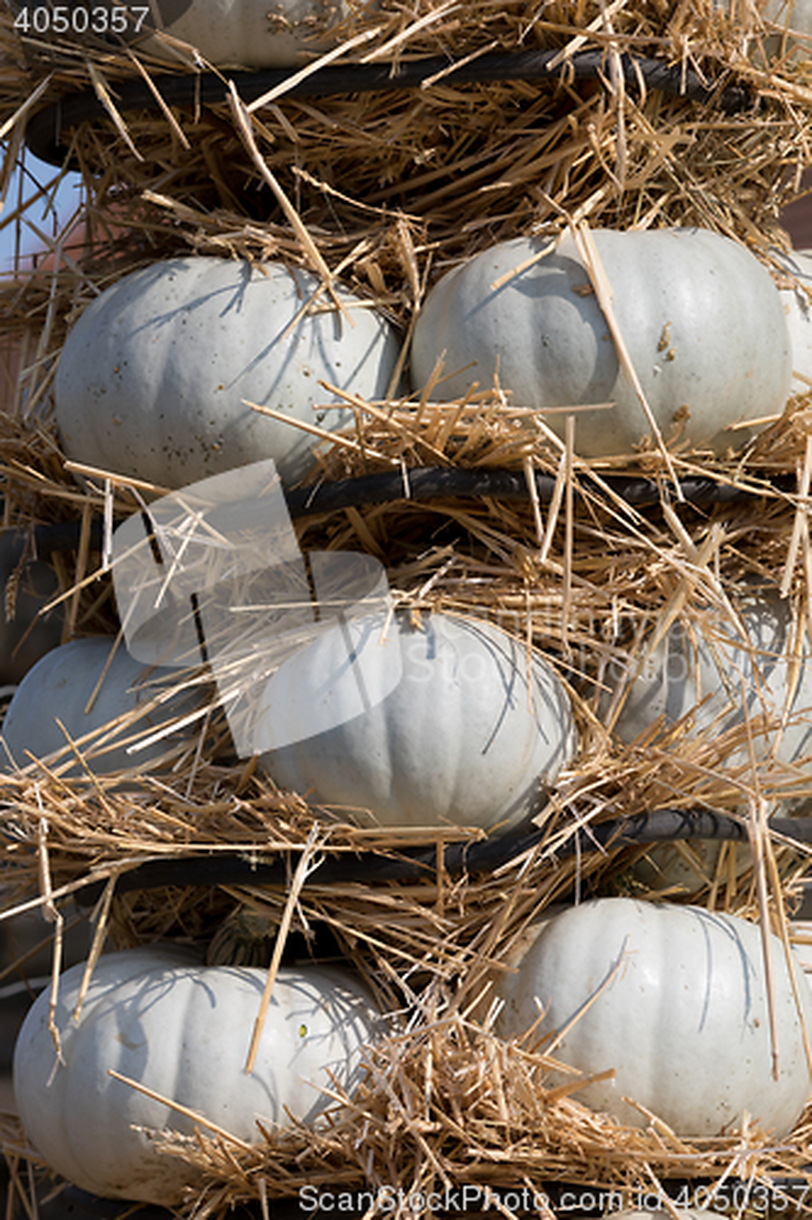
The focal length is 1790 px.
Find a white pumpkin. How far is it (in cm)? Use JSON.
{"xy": [574, 352], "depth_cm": 116.8}
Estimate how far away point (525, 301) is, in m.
1.183
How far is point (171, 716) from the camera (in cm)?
123.4
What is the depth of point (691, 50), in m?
1.232
